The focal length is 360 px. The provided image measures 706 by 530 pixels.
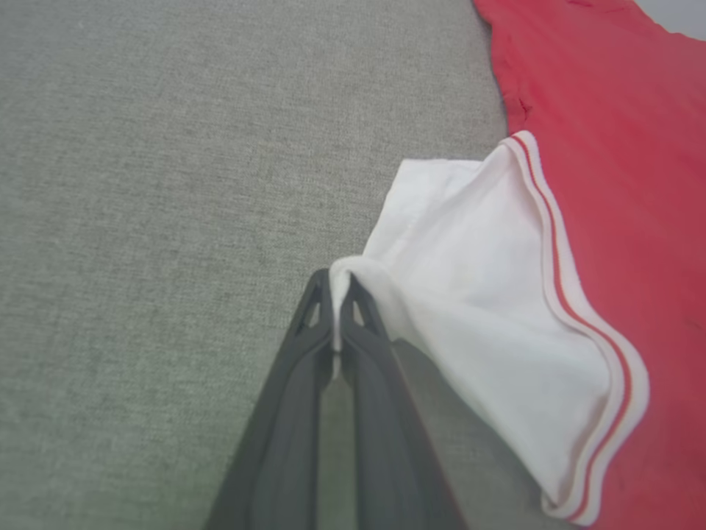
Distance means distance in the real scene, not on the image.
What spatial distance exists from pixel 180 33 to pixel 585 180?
0.759 ft

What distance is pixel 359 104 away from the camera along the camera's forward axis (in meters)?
0.181

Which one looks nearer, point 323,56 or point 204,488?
point 204,488

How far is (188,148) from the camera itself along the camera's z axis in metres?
0.152

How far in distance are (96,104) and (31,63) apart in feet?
0.168

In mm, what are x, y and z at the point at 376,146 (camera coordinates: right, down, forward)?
(11, -56, 169)

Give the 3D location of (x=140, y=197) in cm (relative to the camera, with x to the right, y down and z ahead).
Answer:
(-8.4, -2.7, 13.9)

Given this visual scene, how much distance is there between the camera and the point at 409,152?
0.170m

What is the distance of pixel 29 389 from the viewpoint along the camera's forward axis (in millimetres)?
108

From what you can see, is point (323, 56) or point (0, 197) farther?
point (323, 56)

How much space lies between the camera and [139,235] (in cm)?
13.2

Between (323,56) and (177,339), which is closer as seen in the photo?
(177,339)

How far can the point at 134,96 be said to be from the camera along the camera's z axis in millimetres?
162

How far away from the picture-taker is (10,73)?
6.33 inches

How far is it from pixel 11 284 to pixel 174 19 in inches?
6.68

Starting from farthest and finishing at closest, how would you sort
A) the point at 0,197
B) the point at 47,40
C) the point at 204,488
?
the point at 47,40
the point at 0,197
the point at 204,488

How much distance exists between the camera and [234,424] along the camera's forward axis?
4.44 inches

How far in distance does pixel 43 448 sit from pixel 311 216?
0.376ft

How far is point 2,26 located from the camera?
18.0 centimetres

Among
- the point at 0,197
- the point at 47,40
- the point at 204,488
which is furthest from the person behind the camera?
the point at 47,40

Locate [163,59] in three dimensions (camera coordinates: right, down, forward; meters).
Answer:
(-0.098, -0.106, 0.177)

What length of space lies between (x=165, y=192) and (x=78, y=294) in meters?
0.048

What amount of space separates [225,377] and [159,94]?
137mm
